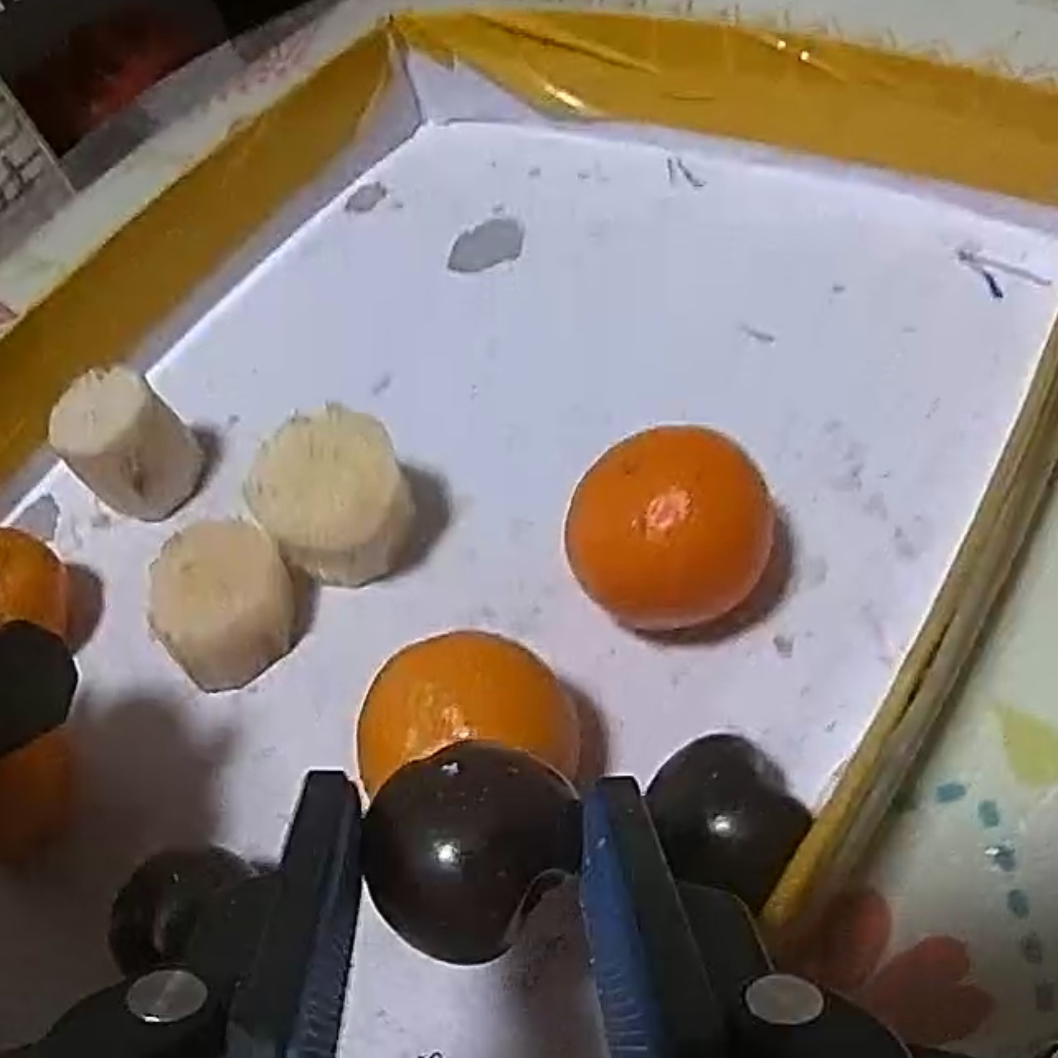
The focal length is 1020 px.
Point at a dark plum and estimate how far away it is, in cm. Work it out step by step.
Position in the image: (471, 852)
Edge pixels: (392, 929), (537, 758)
Span in the image = sqrt((537 - 392)**2 + (929 - 758)**2) = 224 px
Real span ~ 2.7 cm
Distance = focal length * real span / span in the image = 1020 * 2.7 / 224 = 12.3 cm
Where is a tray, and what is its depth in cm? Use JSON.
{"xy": [806, 61], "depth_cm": 22.9}
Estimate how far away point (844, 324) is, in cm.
21.6
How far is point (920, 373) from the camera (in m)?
0.201
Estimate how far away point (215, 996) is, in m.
0.079
